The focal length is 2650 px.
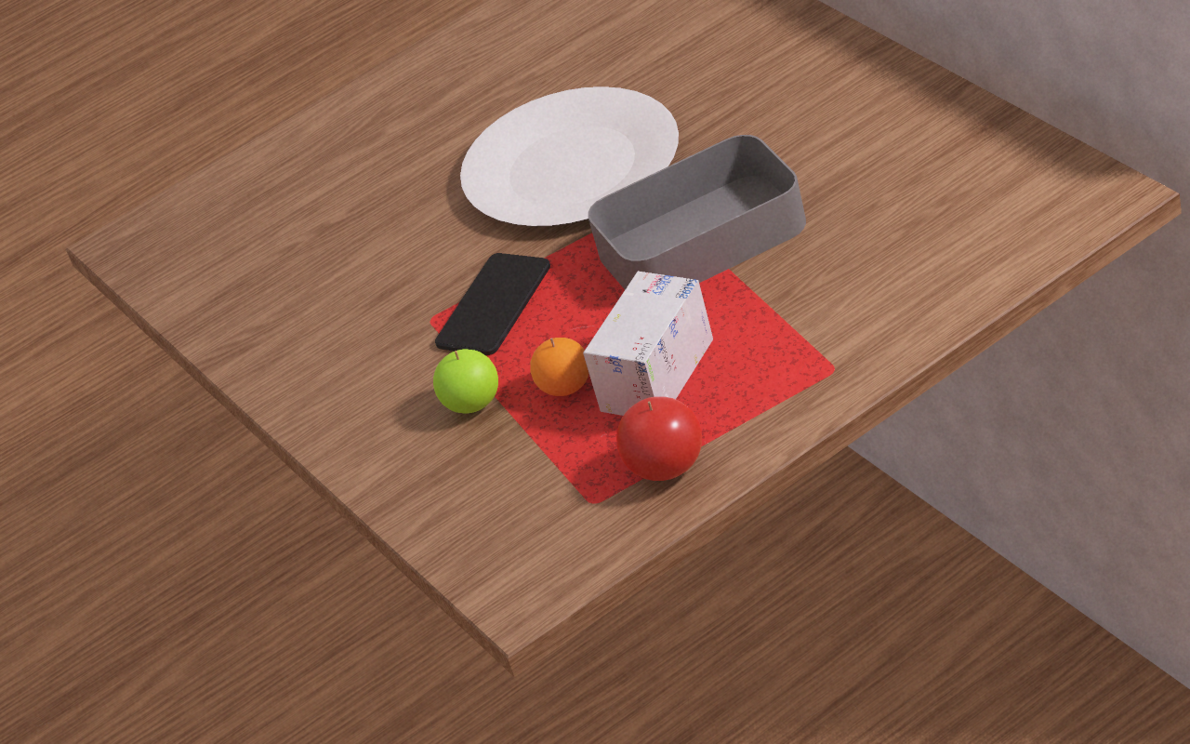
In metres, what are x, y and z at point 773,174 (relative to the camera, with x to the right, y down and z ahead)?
(0.191, -0.211, 2.839)

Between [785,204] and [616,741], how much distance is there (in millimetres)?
1052

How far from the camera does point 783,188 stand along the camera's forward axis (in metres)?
2.831

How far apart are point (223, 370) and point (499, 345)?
30.8cm

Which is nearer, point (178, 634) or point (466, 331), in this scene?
point (466, 331)

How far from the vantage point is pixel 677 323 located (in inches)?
102.98

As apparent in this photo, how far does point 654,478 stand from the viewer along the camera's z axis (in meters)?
2.530

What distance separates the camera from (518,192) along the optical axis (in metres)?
2.948

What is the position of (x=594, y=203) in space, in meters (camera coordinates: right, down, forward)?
(0.000, -0.179, 2.813)

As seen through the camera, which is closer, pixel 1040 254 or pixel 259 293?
pixel 1040 254

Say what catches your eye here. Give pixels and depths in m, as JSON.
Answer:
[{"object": "bin", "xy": [700, 213], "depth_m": 2.850}, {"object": "plate", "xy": [566, 154], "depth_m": 2.981}]

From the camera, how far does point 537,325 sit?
2.773 metres

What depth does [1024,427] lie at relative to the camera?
11.122 feet

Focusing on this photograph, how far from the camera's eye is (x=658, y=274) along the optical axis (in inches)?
104.80

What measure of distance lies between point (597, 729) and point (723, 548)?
1.170 feet

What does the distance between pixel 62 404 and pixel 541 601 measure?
2.073m

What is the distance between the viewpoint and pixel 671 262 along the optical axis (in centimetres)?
273.6
